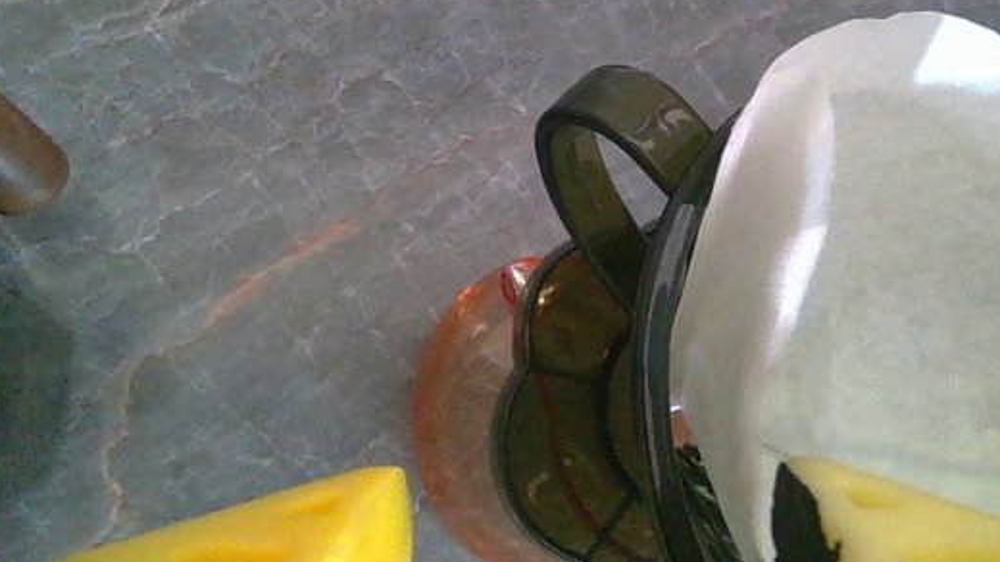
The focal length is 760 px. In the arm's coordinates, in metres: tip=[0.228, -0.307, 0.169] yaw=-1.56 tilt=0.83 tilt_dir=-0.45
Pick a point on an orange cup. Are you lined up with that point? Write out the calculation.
Orange cup: at (456, 432)
Spot straight below the gripper: (590, 501)
Gap right in the picture: about 0.025 m, after correcting for the viewing angle (in raw pixels, the point is left of the landing spot)
Gap up in the picture: about 0.010 m
Picture right, in the arm's axes = (cos(yaw), sin(yaw)) = (cos(-1.56), sin(-1.56)) = (0.011, -1.000)
Picture up, in the arm's axes = (-sin(yaw), cos(yaw)) = (1.000, 0.011)
Move = gap right * picture right + gap up * picture up = 0.025 * (0.011, -1.000) + 0.010 * (1.000, 0.011) = (0.010, -0.025) m
Target = tip + move = (0.228, -0.307) + (0.010, -0.025) = (0.238, -0.332) m
Length of the move = sqrt(0.010^2 + (-0.025)^2) = 0.027 m
Lined up (within 0.02 m)? 0.027 >= 0.02, so no
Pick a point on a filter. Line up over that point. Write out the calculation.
Filter: at (937, 258)
Spot straight below the gripper: (590, 501)
Gap right in the picture: about 0.069 m
Gap up in the picture: about 0.037 m
Picture right, in the arm's axes = (cos(yaw), sin(yaw)) = (cos(-1.56), sin(-1.56)) = (0.011, -1.000)
Picture up, in the arm's axes = (-sin(yaw), cos(yaw)) = (1.000, 0.011)
Move = gap right * picture right + gap up * picture up = 0.069 * (0.011, -1.000) + 0.037 * (1.000, 0.011) = (0.038, -0.069) m
Target = tip + move = (0.228, -0.307) + (0.038, -0.069) = (0.266, -0.376) m
Length of the move = sqrt(0.038^2 + (-0.069)^2) = 0.079 m
Lined up already (within 0.02 m)? 0.079 >= 0.02, so no
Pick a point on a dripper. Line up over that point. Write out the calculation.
Dripper: at (652, 335)
Spot straight below the gripper: (590, 501)
Gap right in the picture: about 0.005 m
Gap up in the picture: about 0.020 m
Picture right, in the arm's axes = (cos(yaw), sin(yaw)) = (cos(-1.56), sin(-1.56)) = (0.011, -1.000)
Picture up, in the arm's axes = (-sin(yaw), cos(yaw)) = (1.000, 0.011)
Move = gap right * picture right + gap up * picture up = 0.005 * (0.011, -1.000) + 0.020 * (1.000, 0.011) = (0.020, -0.005) m
Target = tip + move = (0.228, -0.307) + (0.020, -0.005) = (0.248, -0.312) m
Length of the move = sqrt(0.020^2 + (-0.005)^2) = 0.021 m
Lined up already (within 0.02 m)? 0.021 >= 0.02, so no
